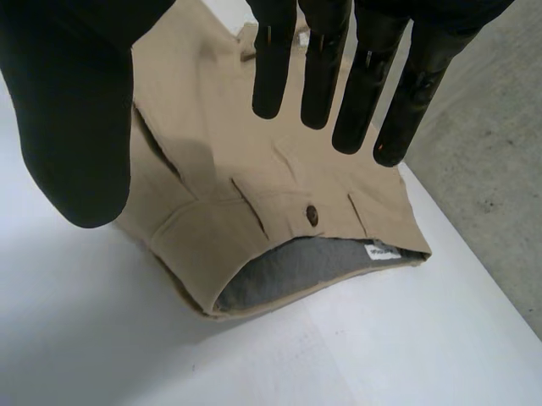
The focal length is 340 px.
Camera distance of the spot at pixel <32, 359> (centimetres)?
The camera is 12.9 centimetres from the spot at pixel <32, 359>.
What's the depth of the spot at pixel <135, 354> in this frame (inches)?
Depth: 6.0 inches.
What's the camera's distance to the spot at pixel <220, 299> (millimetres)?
Close to 197 millimetres.
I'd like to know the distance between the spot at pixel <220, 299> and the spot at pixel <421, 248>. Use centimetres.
It's about 32.1 centimetres.
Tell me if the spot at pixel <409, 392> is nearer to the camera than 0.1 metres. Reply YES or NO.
NO
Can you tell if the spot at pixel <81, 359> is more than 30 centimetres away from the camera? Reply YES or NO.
NO
